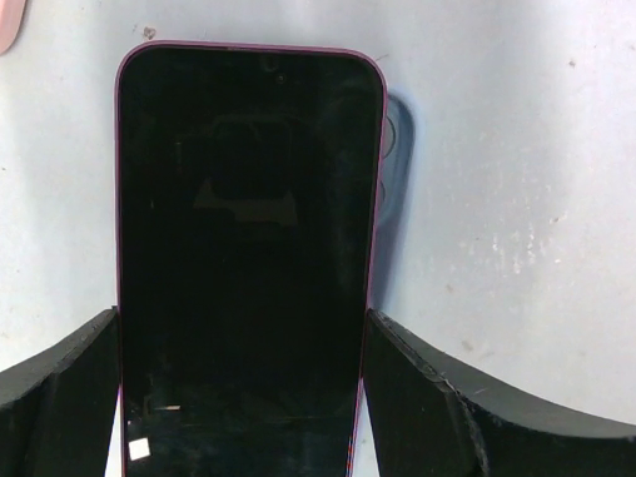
The lateral offset of the pale-blue phone case at 398,135 from the gripper fingertips is 4.7 centimeters right.
In the pointing direction, the distance still to close between the jaws and the pale-blue phone case at 398,135 is 4.3 centimeters.
